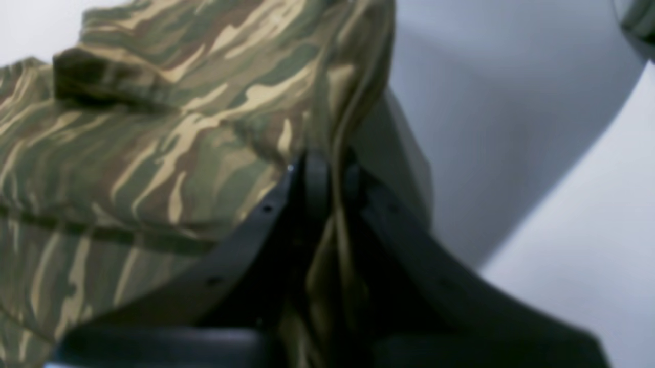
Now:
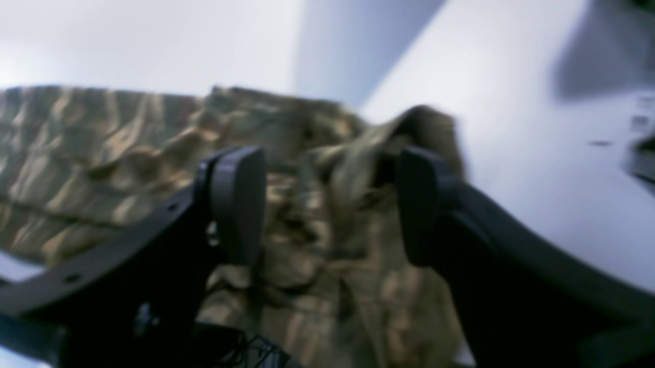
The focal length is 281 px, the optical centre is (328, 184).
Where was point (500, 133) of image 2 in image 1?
out of view
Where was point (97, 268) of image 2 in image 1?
on the gripper
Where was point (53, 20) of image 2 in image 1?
out of view
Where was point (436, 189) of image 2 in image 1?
on the gripper
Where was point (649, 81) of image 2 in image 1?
out of view
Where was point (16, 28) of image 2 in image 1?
out of view
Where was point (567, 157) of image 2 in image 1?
out of view
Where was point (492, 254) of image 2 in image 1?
on the gripper
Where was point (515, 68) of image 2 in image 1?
out of view
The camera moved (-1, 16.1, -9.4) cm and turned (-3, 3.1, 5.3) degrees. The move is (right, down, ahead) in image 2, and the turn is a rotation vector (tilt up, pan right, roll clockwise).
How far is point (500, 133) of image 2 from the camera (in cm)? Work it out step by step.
Same point in image 1: out of view, so can't triangulate
Depth: about 21.3 cm
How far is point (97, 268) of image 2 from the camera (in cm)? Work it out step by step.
Same point in image 1: it moves with the camera, so can't triangulate
Depth: about 5.5 cm
